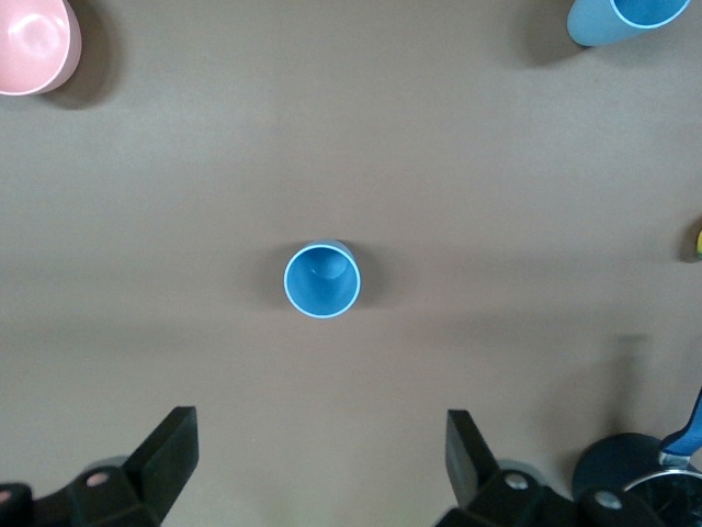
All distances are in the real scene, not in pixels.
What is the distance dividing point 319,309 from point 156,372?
0.28 meters

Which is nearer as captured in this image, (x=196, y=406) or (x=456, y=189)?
(x=456, y=189)

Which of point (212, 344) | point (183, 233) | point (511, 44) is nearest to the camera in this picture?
point (511, 44)

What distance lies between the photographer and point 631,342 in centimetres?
56.0

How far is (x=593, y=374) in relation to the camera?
571mm

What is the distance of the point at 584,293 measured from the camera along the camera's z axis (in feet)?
1.79

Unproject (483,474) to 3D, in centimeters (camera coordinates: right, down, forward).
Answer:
(3.4, 5.6, 11.2)

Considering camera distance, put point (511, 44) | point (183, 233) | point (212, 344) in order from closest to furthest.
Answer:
point (511, 44) < point (183, 233) < point (212, 344)

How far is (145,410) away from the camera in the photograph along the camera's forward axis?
58.4cm

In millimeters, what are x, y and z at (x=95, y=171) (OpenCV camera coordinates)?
(-313, -113, 510)

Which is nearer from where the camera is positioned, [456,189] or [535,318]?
[456,189]

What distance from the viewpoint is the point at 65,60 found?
0.43 m

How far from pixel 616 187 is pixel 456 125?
21.3cm

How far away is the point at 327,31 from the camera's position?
475mm

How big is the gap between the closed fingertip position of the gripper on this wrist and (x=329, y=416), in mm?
448

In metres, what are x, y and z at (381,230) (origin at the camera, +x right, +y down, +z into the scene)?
(0.034, -0.044, 0.527)

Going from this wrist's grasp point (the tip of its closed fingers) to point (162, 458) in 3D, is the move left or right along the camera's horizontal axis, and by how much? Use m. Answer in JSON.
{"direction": "left", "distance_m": 0.045}

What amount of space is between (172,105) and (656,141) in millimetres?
575

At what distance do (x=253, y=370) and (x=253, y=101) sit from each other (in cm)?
34.1

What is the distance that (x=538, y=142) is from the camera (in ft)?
1.65

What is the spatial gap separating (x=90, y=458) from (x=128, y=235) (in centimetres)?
33.6

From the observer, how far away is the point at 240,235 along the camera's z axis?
0.53 meters

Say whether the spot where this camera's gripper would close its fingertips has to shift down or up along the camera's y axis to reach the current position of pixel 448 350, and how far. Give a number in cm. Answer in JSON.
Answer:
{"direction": "down", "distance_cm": 5.4}

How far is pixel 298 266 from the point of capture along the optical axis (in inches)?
20.00

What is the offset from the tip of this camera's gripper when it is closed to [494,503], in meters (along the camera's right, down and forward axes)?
(0.043, -0.006, -0.068)

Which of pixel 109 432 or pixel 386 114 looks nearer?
pixel 386 114

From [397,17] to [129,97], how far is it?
1.054 feet
